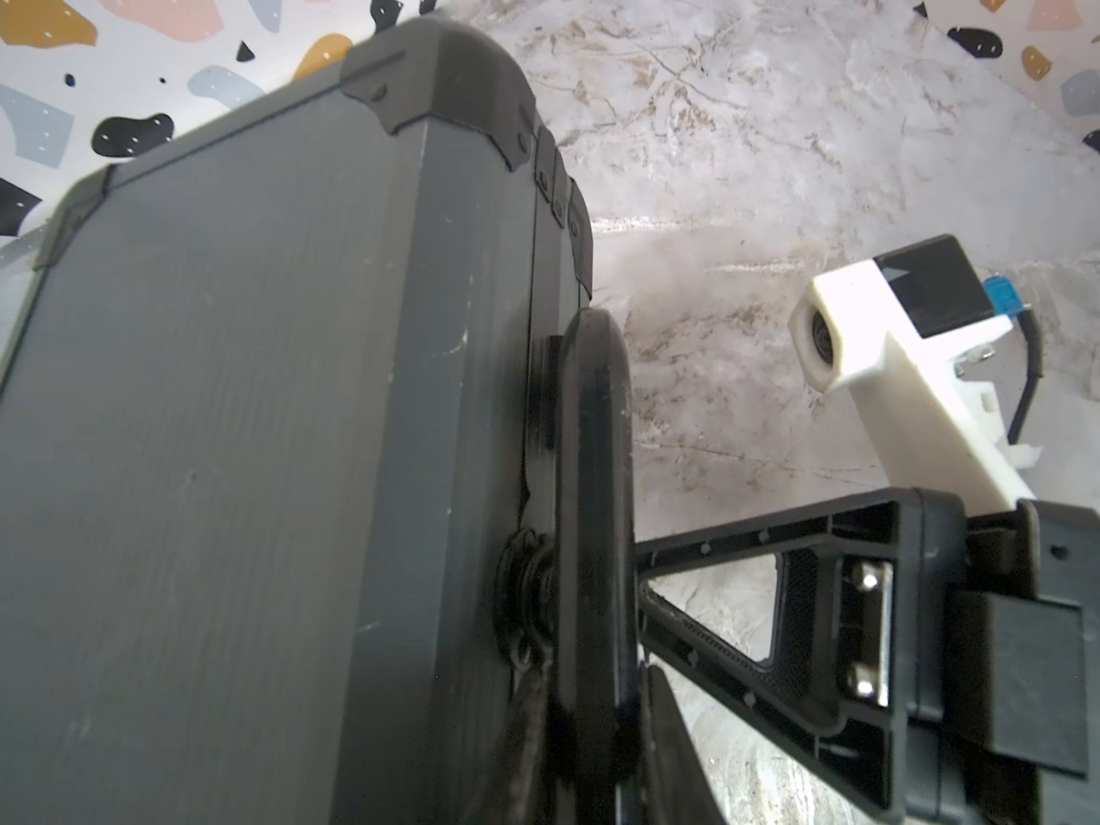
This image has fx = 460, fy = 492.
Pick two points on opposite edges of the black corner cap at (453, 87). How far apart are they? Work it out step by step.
True size ≈ 5.9 cm
Opposite edges: (347, 55), (533, 112)
Size in the image = √((533 - 347)² + (112 - 55)²) = 195 px
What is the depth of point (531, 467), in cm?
11.9
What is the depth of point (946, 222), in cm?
32.5
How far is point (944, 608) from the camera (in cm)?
10.0
